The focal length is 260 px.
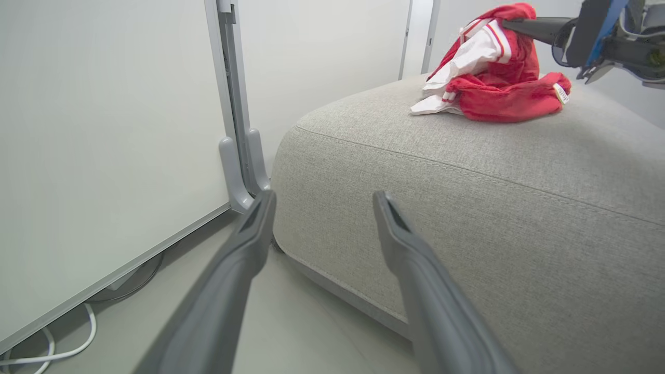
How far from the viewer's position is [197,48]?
46.2 cm

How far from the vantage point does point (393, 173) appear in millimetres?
284

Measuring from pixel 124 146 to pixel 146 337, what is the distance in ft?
1.08

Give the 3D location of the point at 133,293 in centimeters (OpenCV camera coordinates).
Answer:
(-39.8, 22.7, 49.1)

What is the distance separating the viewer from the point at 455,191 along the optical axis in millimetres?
252

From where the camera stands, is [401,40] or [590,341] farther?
[401,40]

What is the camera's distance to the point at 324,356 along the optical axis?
0.41 m

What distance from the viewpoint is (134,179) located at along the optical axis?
432mm

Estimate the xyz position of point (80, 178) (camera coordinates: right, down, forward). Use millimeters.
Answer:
(-379, -1, 365)

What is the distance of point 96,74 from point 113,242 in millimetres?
276

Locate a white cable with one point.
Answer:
(51, 352)

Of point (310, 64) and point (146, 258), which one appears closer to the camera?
point (146, 258)

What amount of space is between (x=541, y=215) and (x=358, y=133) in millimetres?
206

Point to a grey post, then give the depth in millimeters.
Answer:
(234,103), 580 millimeters

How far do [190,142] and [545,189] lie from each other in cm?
55.9

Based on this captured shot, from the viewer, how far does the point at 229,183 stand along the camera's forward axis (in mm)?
619

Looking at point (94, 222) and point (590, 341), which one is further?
point (94, 222)

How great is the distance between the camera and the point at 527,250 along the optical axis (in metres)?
0.22

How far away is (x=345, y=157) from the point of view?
0.32 meters
